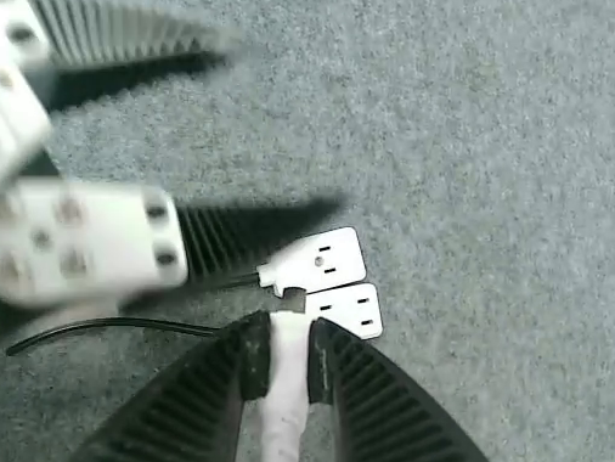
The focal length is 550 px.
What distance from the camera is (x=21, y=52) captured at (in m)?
0.11

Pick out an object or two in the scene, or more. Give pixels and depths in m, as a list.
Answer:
- white plug [281,411]: 0.123 m

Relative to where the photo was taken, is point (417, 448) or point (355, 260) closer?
point (417, 448)

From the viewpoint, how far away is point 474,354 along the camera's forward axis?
339 millimetres

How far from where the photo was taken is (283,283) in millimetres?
288

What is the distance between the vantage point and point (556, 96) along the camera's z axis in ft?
1.26

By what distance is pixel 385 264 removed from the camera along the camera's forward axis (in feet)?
1.07

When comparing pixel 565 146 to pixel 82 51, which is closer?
pixel 82 51

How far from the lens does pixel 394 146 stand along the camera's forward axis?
0.34m

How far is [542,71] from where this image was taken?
0.38 metres

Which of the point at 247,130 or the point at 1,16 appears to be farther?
the point at 247,130

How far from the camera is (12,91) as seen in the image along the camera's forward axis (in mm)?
107

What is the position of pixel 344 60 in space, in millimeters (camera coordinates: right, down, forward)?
(23, -103, 333)

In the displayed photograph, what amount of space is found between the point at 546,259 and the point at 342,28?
0.662 ft

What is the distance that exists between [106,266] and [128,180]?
0.625ft

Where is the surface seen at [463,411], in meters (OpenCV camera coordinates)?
(0.096, 0.111, 0.332)

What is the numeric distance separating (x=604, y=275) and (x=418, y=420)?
34.3 cm

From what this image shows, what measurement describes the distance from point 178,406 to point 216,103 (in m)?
0.23
